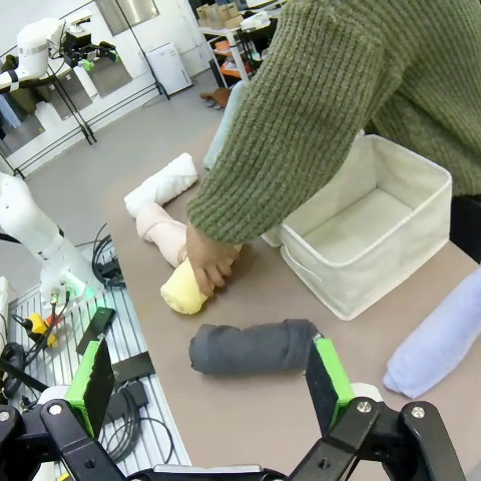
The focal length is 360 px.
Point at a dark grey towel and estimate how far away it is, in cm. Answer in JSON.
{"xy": [269, 348], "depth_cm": 51.2}
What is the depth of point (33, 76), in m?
0.945
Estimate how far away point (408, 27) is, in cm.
37.6
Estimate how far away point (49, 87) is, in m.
3.776
